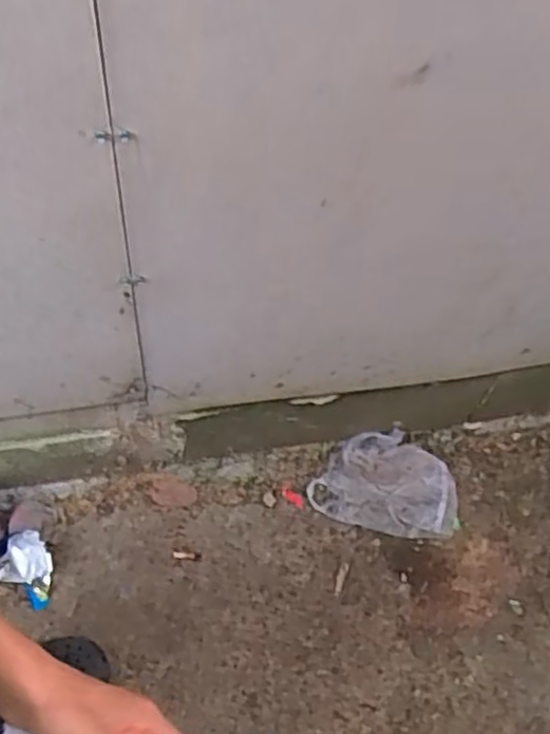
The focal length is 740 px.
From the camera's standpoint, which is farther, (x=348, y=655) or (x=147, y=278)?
(x=348, y=655)

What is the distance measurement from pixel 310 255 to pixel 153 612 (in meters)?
0.750

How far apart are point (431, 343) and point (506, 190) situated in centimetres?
30.6

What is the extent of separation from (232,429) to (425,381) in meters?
0.337

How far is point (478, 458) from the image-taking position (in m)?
1.476

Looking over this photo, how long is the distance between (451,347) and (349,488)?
1.257ft

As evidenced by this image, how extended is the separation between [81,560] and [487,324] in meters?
0.807

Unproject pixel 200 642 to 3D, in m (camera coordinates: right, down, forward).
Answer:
(-0.134, 0.494, 1.291)

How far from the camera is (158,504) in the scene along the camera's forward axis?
1379mm

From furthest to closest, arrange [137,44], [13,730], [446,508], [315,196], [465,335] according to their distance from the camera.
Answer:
1. [446,508]
2. [465,335]
3. [315,196]
4. [137,44]
5. [13,730]

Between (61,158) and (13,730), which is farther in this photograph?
(61,158)

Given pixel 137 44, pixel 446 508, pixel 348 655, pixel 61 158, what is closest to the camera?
pixel 137 44

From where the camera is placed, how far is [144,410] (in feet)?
3.841

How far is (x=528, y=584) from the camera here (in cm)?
136.7

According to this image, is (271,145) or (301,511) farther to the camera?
(301,511)

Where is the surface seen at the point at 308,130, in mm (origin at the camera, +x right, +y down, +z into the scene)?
(31, -231, 750)

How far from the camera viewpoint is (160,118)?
678 millimetres

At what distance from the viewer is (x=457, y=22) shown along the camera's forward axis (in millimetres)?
667

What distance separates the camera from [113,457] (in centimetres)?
131.0

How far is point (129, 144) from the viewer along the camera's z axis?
2.288ft

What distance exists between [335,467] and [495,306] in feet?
1.571

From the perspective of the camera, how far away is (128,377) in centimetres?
106.3

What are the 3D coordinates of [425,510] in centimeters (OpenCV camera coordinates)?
(28.3, 27.3, 141.4)
